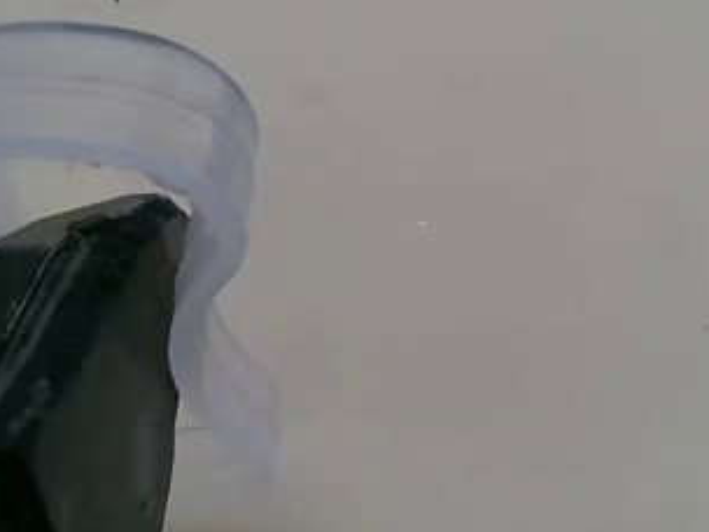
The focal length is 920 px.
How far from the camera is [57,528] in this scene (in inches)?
2.41

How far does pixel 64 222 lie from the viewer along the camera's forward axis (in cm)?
8.0

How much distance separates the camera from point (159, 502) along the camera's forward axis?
84mm

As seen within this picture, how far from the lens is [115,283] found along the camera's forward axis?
7.5 centimetres

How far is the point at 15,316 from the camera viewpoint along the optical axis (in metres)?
0.067

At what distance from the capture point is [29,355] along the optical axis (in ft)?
0.207

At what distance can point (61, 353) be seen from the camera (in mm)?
65

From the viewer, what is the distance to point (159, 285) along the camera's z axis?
0.288ft
